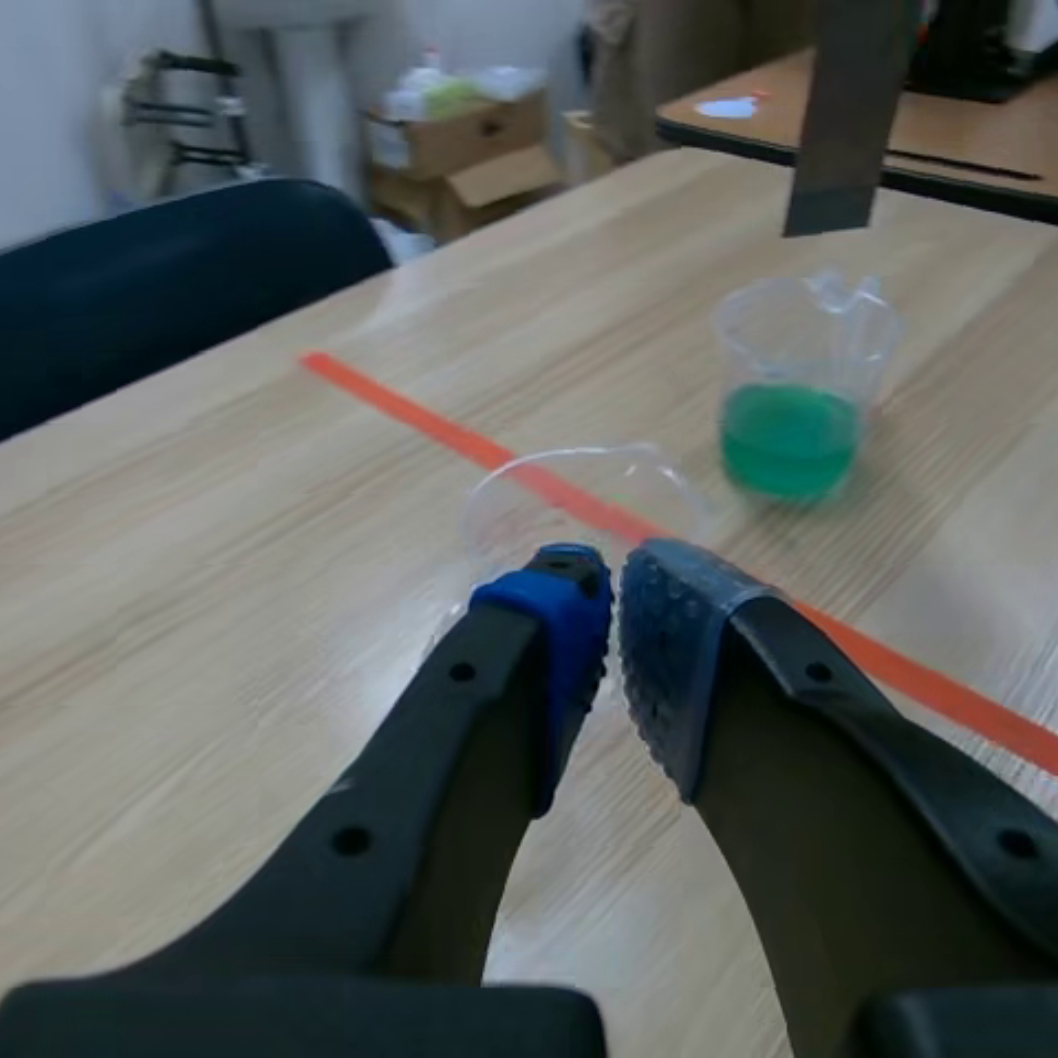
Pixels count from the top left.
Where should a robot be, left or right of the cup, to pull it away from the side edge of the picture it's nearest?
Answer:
Left
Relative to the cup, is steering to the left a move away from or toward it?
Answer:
Away from
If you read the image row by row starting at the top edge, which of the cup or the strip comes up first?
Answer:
The cup
